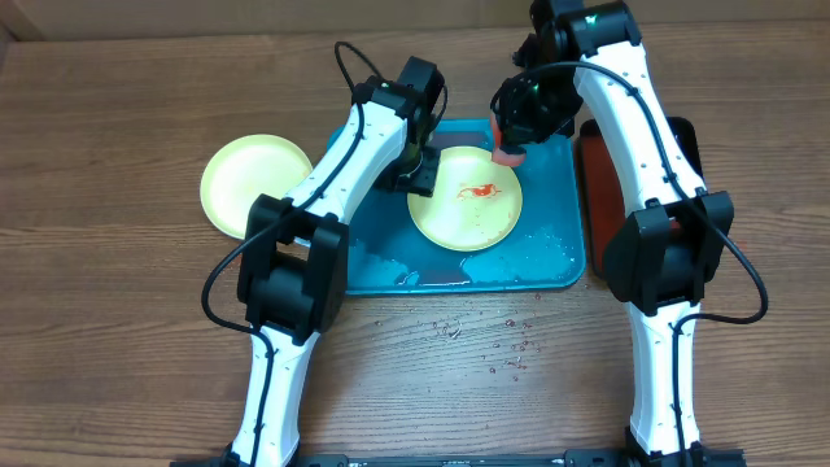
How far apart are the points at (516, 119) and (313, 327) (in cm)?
38.1
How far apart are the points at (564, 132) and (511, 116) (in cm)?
7.8
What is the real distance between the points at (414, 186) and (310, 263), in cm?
32.5
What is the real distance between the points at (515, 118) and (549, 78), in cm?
7.0
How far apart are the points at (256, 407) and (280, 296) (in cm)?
15.1
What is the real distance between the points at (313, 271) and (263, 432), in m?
0.220
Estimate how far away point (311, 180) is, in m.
0.573
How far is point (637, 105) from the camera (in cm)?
57.3
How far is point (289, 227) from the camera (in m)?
0.575
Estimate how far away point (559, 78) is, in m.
0.696
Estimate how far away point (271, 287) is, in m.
0.565
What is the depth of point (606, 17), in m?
0.611
